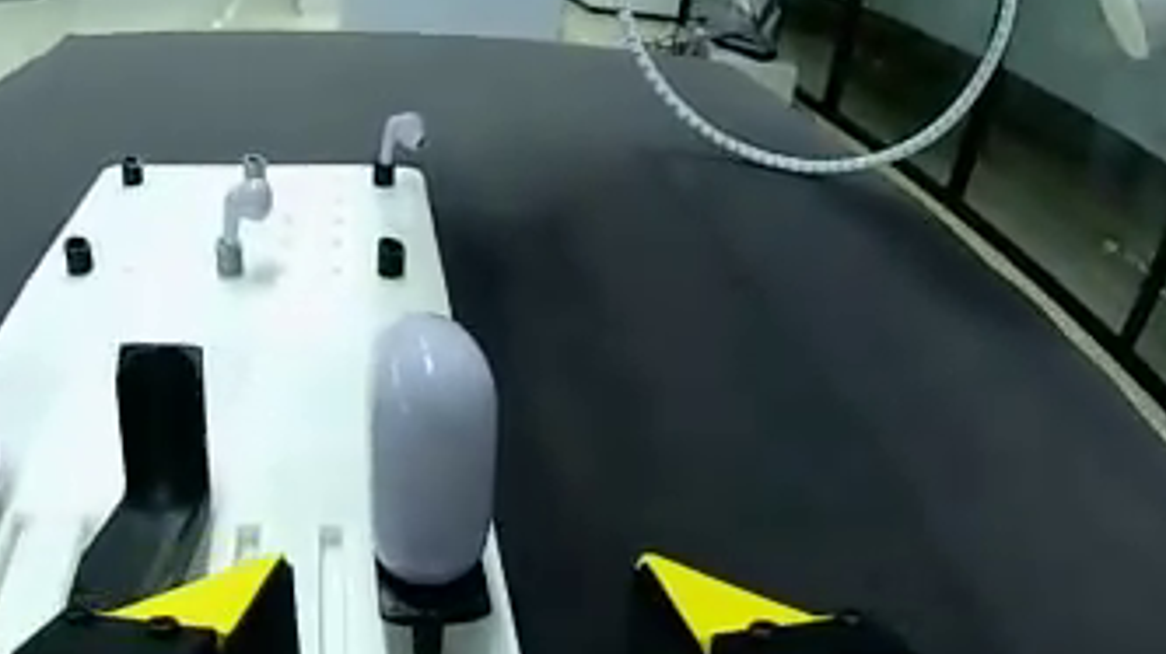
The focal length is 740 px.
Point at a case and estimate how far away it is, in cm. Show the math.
Pixel: (432, 438)
Edge pixels: (369, 449), (495, 449)
Size in the image = 495 - 369 = 126 px
True size ≈ 2.1 cm
Distance from the camera = focal length × true size / size in the image = 740 × 2.1 / 126 = 12.3 cm
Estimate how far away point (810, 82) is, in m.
3.249
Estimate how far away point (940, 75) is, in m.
2.426
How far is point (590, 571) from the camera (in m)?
0.169
